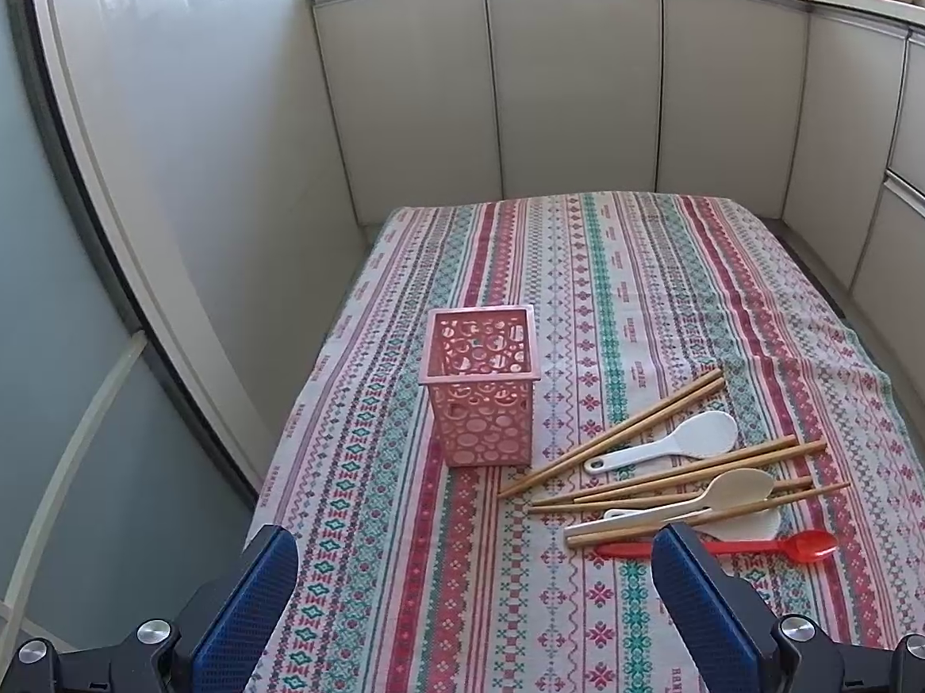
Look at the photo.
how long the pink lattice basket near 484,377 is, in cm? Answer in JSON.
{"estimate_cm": 11.9}

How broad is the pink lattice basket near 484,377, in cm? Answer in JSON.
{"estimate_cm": 6.9}

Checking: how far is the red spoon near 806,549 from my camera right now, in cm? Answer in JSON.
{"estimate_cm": 29.0}

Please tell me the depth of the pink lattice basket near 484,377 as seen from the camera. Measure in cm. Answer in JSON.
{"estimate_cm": 31.0}

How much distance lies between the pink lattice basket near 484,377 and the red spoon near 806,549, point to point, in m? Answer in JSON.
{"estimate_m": 0.271}

